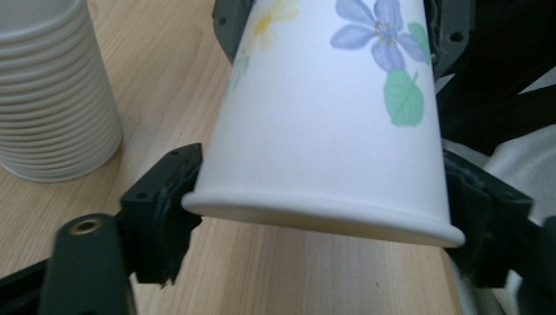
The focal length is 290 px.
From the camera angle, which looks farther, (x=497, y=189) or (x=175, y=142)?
(x=175, y=142)

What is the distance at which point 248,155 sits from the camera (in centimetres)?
6.3

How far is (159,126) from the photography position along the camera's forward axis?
0.715 feet

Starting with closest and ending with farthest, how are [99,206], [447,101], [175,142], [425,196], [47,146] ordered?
[425,196] < [47,146] < [99,206] < [175,142] < [447,101]

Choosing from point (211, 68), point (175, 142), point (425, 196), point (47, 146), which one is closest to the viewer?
point (425, 196)

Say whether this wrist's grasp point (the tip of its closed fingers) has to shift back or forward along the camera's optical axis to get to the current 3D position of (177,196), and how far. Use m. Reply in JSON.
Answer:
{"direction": "back", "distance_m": 0.039}

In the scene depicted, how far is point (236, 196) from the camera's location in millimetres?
59

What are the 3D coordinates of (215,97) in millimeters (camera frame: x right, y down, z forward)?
(-55, -52, 249)

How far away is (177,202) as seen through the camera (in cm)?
7.5

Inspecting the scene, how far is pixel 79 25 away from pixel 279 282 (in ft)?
0.557

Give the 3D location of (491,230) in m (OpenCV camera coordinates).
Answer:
(0.053, 0.018, 0.070)

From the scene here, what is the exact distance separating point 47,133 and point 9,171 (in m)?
0.056

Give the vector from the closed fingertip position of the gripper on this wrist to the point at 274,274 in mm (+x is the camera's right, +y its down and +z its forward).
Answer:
(-12, 66, 64)

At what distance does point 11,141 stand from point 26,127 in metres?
0.016

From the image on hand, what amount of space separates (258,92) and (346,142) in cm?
2.4

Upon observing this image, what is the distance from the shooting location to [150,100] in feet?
0.754

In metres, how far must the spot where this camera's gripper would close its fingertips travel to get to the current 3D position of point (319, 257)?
0.099

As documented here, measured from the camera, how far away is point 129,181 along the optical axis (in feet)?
0.617

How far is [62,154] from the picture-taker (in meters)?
0.160

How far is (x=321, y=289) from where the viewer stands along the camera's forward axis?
179 mm

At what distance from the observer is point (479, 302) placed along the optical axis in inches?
7.92

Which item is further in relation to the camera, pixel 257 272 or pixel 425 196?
pixel 257 272

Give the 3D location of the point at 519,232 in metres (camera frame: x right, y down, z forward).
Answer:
(0.059, 0.018, 0.069)

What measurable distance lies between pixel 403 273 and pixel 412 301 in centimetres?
1.8

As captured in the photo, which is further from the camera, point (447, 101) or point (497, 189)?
point (447, 101)

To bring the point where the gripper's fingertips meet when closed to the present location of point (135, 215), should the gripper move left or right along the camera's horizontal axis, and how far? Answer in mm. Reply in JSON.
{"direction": "left", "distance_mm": 44}

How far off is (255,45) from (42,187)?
0.177 meters
